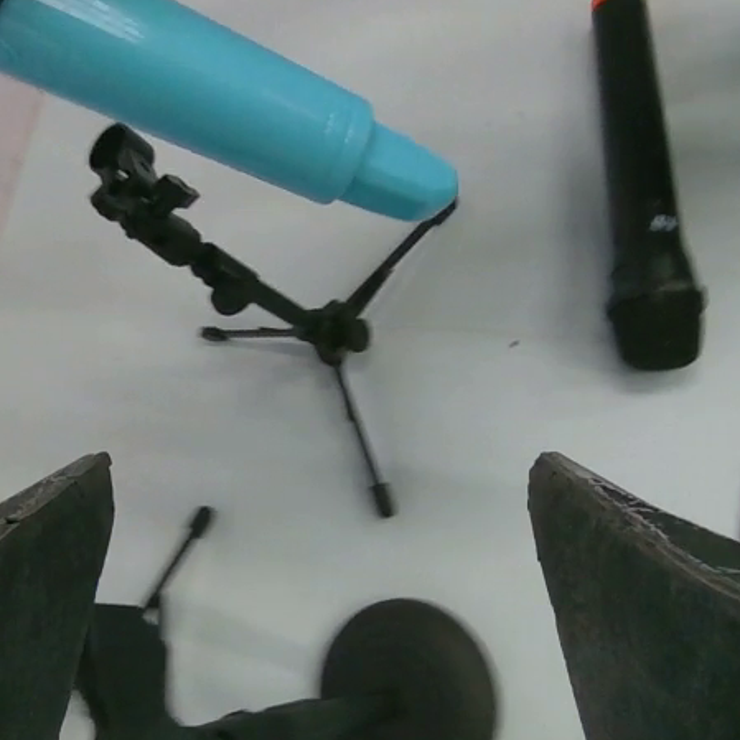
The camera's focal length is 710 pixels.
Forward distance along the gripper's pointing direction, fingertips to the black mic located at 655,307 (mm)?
Close to 178 millimetres.
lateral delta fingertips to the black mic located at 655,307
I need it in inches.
About 6.6 inches to the right.
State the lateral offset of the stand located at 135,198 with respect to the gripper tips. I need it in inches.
It's 3.4 inches to the left.
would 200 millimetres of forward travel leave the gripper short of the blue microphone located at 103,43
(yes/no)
no
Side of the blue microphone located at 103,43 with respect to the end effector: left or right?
Easy: left.
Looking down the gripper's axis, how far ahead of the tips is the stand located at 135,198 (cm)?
19.5 centimetres in the pointing direction.
